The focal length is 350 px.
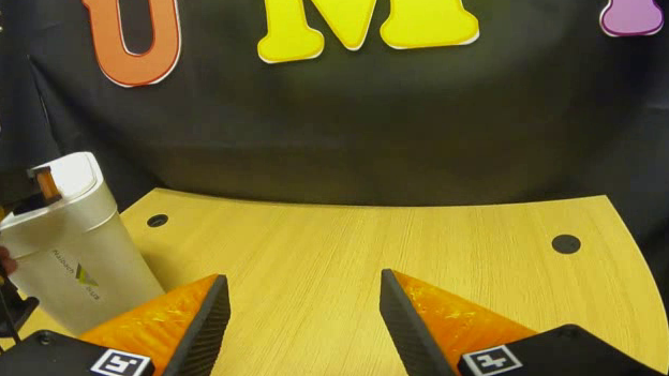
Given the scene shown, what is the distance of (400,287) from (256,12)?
53.7cm

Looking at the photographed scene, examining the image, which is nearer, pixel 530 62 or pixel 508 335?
pixel 508 335

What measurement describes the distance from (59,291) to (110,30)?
24.05 inches

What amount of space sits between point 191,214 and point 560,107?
2.558ft

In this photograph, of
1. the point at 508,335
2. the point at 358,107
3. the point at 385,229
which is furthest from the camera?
the point at 385,229

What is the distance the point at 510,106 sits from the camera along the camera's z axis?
491mm

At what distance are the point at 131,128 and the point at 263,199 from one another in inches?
14.18

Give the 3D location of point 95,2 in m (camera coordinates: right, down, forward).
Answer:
(-0.535, -0.443, 0.520)

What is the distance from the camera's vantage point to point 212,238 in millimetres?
659

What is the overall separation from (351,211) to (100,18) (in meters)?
0.737

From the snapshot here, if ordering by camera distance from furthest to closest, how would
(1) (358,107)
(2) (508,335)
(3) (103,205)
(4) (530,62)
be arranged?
(1) (358,107) → (4) (530,62) → (3) (103,205) → (2) (508,335)

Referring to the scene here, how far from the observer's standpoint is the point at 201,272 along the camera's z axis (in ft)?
1.870

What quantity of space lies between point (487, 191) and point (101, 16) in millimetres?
918

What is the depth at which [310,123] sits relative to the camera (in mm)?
591

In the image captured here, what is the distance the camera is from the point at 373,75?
50.9cm

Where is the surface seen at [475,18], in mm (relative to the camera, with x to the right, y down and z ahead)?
(216, -270, 419)

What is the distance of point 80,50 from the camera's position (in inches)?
23.37

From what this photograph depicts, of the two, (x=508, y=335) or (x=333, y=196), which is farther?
(x=333, y=196)

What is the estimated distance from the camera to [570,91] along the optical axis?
17.68 inches

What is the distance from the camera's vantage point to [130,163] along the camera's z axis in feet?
2.486

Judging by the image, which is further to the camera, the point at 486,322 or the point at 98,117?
the point at 98,117

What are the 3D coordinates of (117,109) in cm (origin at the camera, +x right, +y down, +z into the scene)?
(-50.1, -18.5, 66.0)

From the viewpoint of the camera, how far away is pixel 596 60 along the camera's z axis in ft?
1.321
